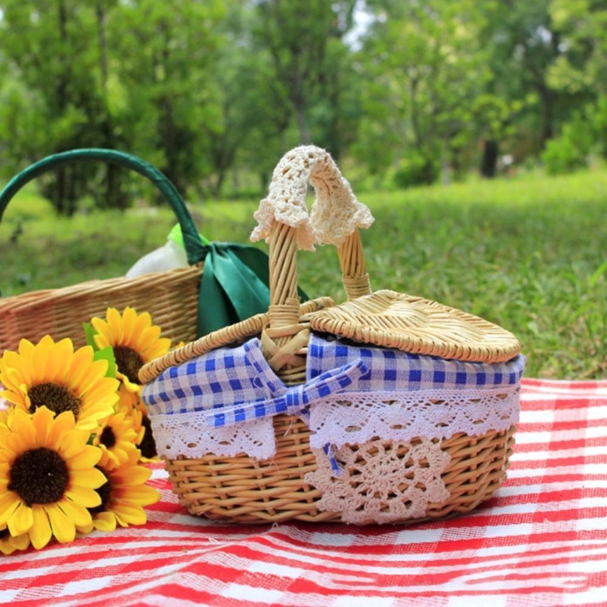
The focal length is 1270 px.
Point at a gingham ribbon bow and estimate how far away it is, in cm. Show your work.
Position in the image: (289, 397)
Edges: (207, 424), (367, 369)
Size in pixels = sqrt((367 - 207)^2 + (424 - 369)^2) = 169 px
Actual size: about 11.4 cm
Depth = focal length * actual size / size in pixels = 1270 * 11.4 / 169 = 85.7 cm
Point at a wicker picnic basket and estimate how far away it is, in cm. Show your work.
Position in the image: (355, 331)
Edges: (273, 176), (388, 519)
Size in pixels = sqrt((388 - 273)^2 + (519 - 176)^2) = 362 px
Actual size: about 25.2 cm
Depth = focal length * actual size / size in pixels = 1270 * 25.2 / 362 = 88.4 cm
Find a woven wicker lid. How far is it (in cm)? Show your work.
Position in the image: (417, 328)
Edges: (314, 314), (519, 345)
Size in pixels = sqrt((519 - 314)^2 + (345 - 314)^2) = 207 px
Actual size: about 14.7 cm
Depth = focal length * actual size / size in pixels = 1270 * 14.7 / 207 = 90.2 cm
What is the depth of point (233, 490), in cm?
89.5
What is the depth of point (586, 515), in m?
0.900
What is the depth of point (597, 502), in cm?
92.4
